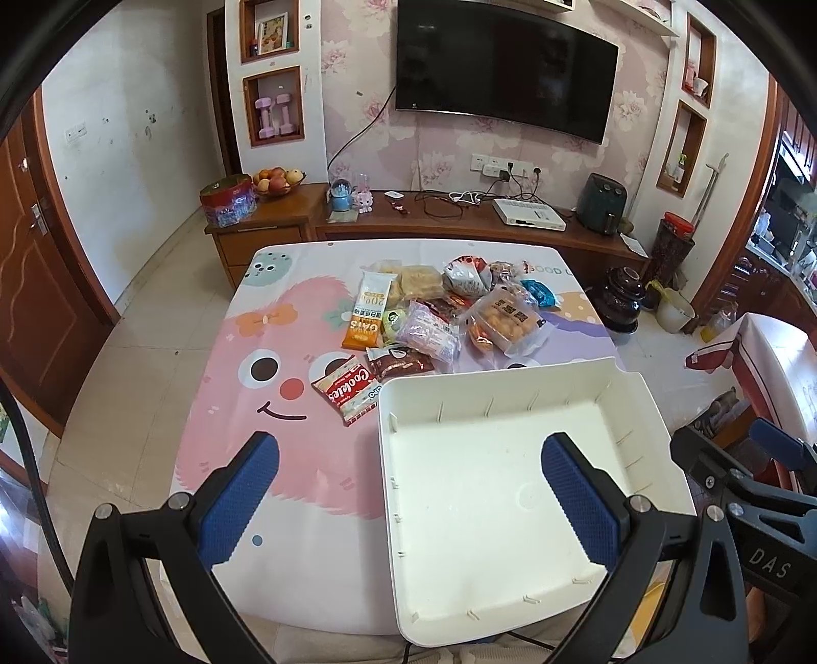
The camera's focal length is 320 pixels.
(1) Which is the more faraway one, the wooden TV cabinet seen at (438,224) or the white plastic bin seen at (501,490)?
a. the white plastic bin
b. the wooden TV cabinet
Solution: b. the wooden TV cabinet
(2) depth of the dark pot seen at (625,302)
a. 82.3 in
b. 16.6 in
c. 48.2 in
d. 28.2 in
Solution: c. 48.2 in
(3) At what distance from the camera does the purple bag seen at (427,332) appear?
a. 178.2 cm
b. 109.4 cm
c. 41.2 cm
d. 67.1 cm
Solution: c. 41.2 cm
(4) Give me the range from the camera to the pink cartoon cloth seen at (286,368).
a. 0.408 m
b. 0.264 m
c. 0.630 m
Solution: a. 0.408 m
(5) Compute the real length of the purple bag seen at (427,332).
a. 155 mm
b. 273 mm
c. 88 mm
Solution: c. 88 mm
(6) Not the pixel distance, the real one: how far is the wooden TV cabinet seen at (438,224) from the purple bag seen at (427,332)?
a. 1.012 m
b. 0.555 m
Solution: a. 1.012 m
